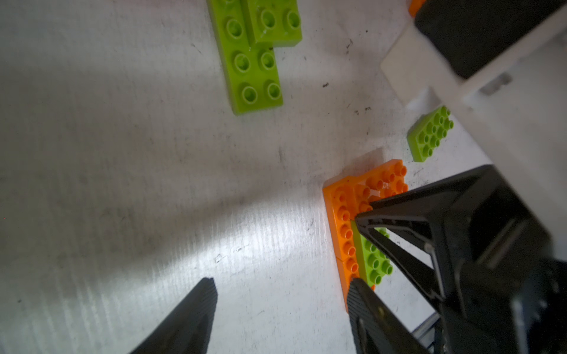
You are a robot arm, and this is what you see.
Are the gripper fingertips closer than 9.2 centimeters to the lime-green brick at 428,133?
No
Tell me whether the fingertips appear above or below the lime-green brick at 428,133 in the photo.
The fingertips appear below the lime-green brick at 428,133 in the photo.
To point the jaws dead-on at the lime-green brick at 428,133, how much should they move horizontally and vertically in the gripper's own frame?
Go 15.6 centimeters right and 3.1 centimeters up.
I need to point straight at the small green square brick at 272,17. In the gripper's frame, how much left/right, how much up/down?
Shift 0.5 centimeters left and 11.1 centimeters up.
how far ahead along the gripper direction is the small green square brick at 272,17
Close to 6.8 centimeters.
